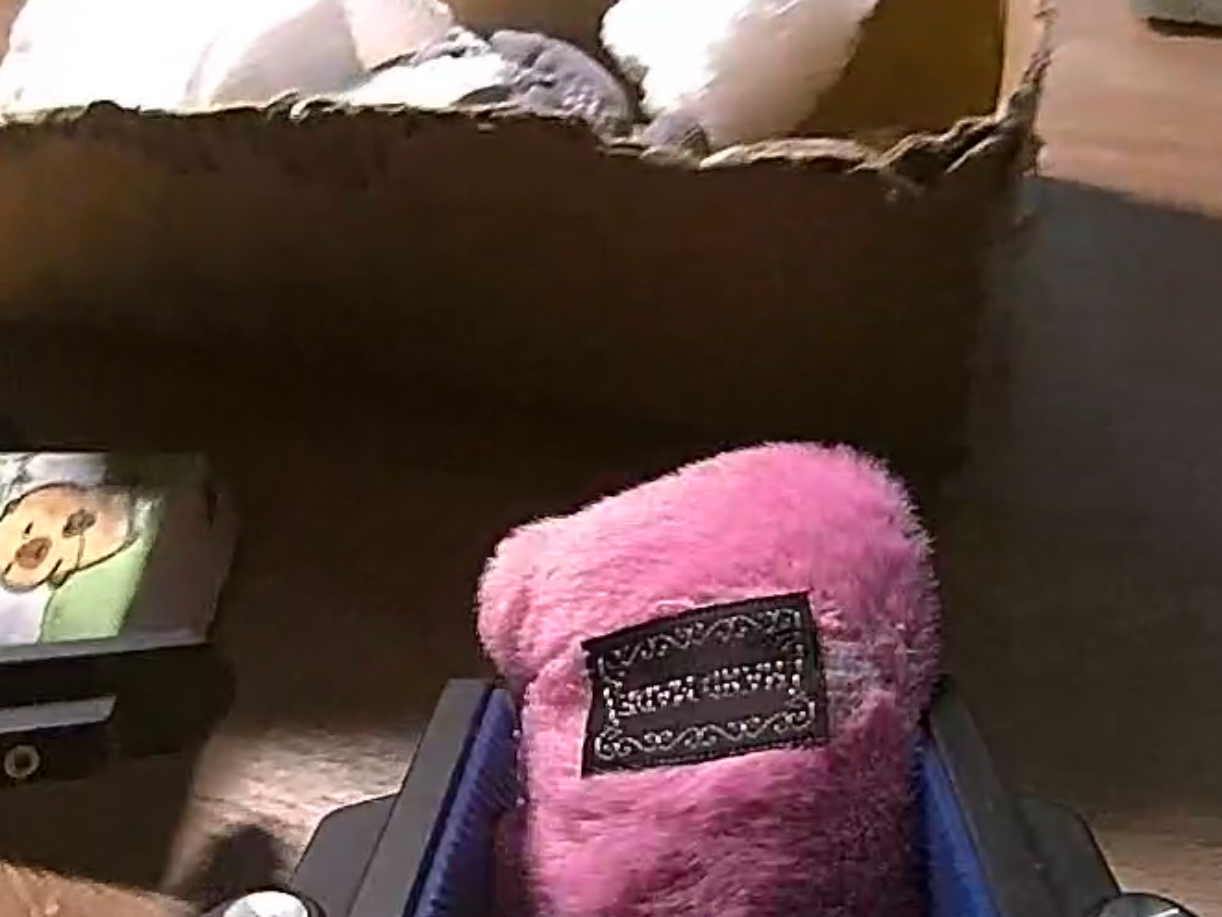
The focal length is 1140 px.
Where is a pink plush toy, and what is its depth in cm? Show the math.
Position in the image: (719, 645)
Edge pixels: (526, 784), (911, 784)
Apparent size = 911 − 526 = 385 px
True size ≈ 3.7 cm
Depth = focal length × true size ÷ apparent size = 1140 × 3.7 ÷ 385 = 11.0 cm
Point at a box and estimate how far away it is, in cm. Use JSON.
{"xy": [802, 286], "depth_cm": 17.1}
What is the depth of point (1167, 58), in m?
0.321
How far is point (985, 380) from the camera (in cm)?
21.7
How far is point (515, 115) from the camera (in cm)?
16.1
